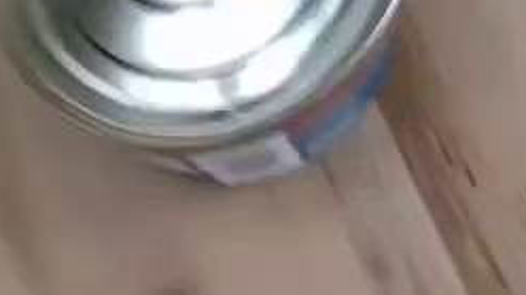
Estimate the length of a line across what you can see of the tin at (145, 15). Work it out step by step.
Physical size ~ 7.6 cm
Edges: (3, 15), (393, 15)
Apparent size = 393 - 3 = 390 px
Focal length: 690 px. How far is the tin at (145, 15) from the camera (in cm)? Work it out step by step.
Distance from the camera = focal length * physical size / apparent size = 690 * 7.6 / 390 = 13.4 cm
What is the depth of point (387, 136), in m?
0.162
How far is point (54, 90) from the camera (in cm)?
13.3
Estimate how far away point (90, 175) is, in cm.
17.7
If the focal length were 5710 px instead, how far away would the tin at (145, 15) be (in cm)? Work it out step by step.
Distance from the camera = focal length * physical size / apparent size = 5710 * 7.6 / 390 = 111.3 cm
